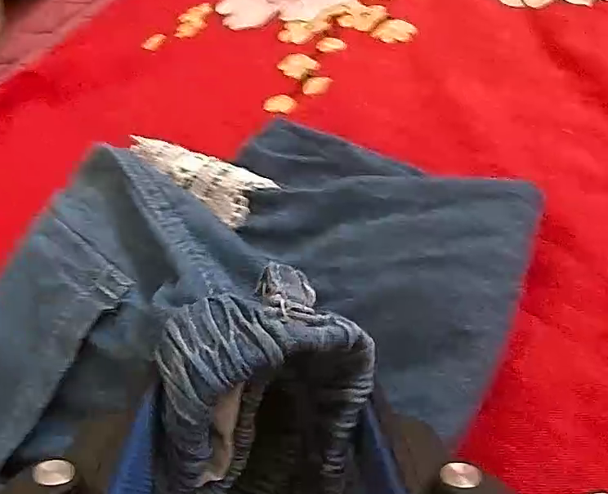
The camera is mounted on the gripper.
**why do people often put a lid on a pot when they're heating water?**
a lid keeps the heat in, so the water boils faster.

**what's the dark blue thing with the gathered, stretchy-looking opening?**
it's a denim garment with an elastic waistband, probably a pair of pants.

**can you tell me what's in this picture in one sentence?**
a gripper is at the gathered waistband of a blue denim garment lying on a bright red cloth with pink and yellow floral decorations.

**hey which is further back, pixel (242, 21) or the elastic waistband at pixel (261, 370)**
Pixel (242, 21).

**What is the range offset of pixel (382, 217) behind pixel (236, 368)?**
Approximately 5.6 centimetres.

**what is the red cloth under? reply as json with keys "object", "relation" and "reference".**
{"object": "red cloth", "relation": "under", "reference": "denim garment"}

